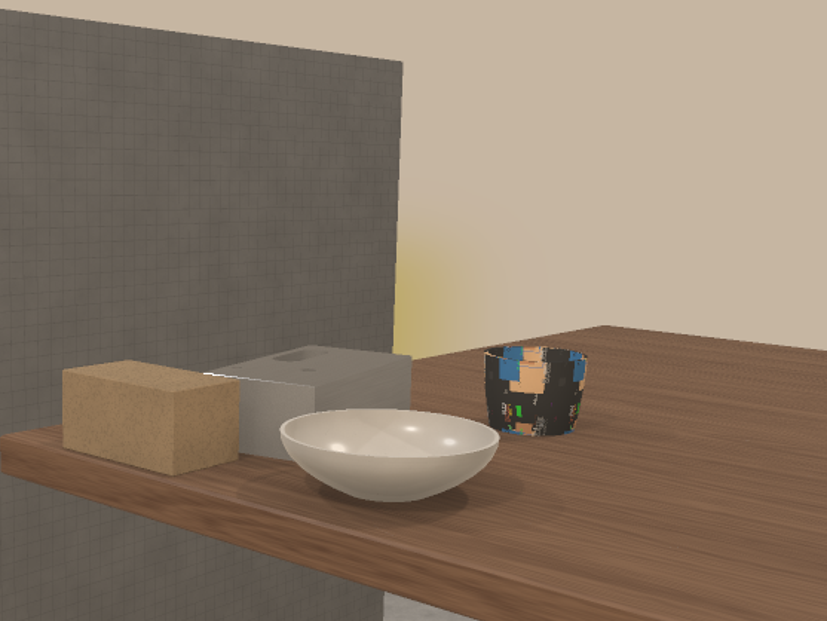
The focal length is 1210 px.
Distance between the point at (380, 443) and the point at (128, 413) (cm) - 17cm
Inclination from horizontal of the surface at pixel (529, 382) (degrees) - 85°
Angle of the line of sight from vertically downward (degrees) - 83°
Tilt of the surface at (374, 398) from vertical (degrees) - 0°
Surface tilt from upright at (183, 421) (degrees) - 0°
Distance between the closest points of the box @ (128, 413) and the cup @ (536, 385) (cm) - 22cm
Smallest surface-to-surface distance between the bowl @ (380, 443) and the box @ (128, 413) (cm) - 5cm
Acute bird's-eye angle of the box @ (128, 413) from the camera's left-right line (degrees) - 35°
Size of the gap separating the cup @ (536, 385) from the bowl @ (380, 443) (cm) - 13cm
